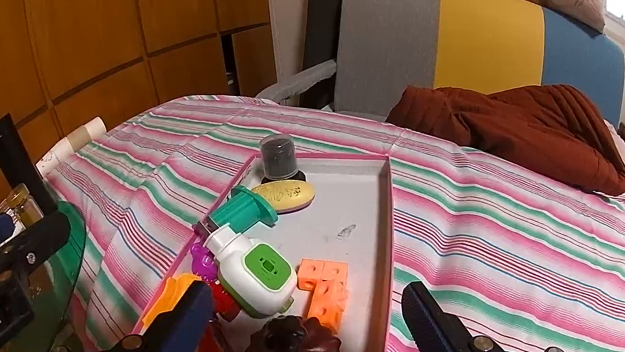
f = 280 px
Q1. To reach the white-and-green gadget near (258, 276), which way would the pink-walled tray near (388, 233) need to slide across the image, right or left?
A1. left

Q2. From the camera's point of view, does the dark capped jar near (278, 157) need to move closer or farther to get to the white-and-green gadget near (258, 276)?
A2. closer

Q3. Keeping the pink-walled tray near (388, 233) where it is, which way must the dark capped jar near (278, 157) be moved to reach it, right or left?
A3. right

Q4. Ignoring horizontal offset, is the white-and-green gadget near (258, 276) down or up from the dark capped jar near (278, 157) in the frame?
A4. down

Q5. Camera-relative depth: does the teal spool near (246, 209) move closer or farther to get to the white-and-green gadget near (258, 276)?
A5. closer

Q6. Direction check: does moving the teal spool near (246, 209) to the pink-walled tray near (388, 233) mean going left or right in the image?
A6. right

